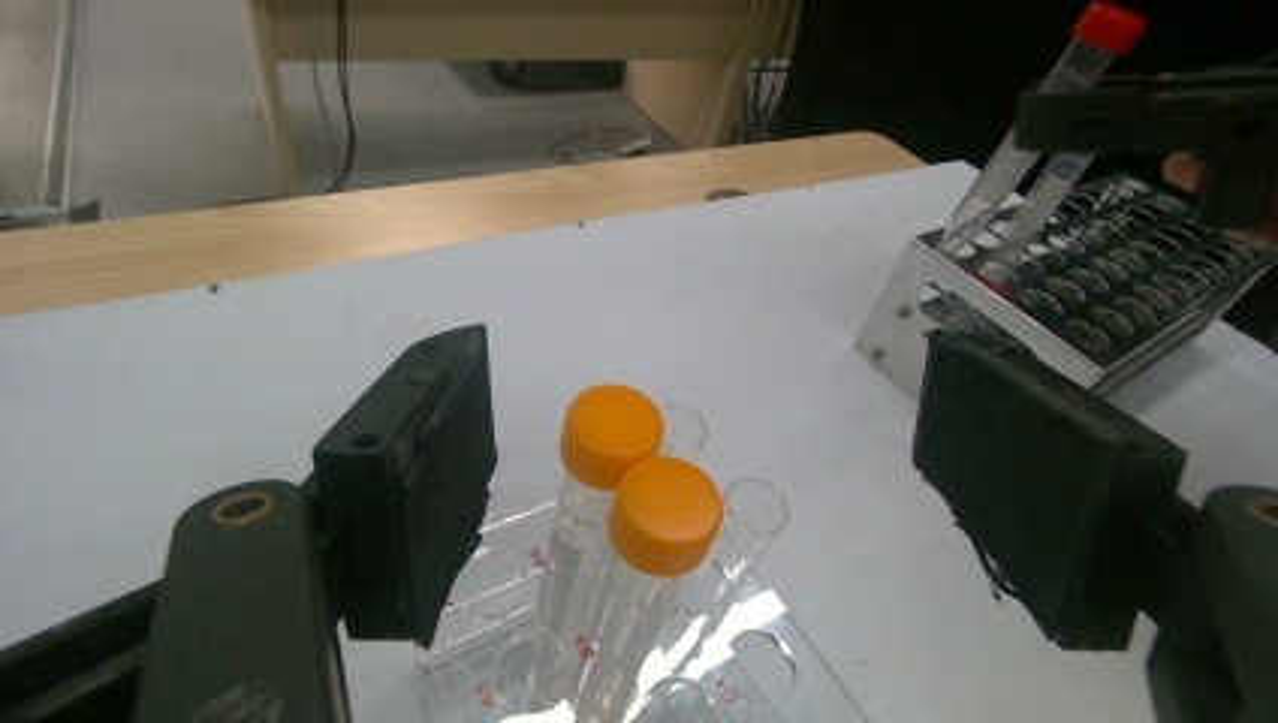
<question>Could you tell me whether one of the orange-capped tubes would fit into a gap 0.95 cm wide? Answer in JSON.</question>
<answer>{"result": false}</answer>
